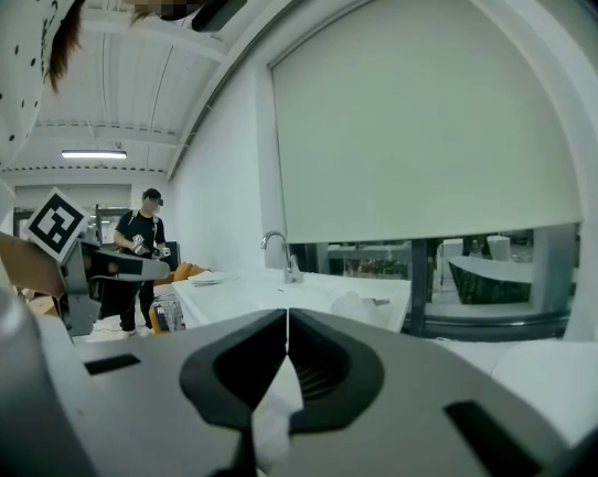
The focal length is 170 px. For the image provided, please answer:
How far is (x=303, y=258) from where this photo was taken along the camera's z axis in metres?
1.22

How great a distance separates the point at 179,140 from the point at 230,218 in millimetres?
2211

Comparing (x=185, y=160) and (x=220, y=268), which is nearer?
(x=220, y=268)

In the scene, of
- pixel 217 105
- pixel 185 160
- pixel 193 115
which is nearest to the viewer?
pixel 217 105

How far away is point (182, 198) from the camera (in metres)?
2.45

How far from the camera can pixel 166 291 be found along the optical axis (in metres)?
1.70

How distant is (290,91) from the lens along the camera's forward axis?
927 mm

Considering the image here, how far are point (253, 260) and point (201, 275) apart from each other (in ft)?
1.12

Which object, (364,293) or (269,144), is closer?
(364,293)

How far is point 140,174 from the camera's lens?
2801 millimetres

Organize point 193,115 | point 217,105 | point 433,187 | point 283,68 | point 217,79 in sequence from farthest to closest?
point 193,115
point 217,105
point 217,79
point 283,68
point 433,187

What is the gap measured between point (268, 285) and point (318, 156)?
741mm

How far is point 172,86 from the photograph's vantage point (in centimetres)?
116.1

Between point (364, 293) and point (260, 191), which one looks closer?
point (364, 293)

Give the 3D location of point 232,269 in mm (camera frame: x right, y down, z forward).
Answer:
(-541, 258, 1298)

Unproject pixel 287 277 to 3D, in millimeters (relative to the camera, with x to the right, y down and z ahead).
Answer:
(-53, 181, 772)

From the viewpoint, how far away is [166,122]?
1719mm

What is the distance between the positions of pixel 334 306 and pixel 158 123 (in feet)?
10.33

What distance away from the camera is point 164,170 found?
10.335 ft

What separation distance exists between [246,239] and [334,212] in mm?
623

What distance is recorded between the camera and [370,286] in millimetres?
564

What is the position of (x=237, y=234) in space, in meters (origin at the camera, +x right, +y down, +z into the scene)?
(-0.452, -0.029, 1.185)

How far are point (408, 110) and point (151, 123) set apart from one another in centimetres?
309.9
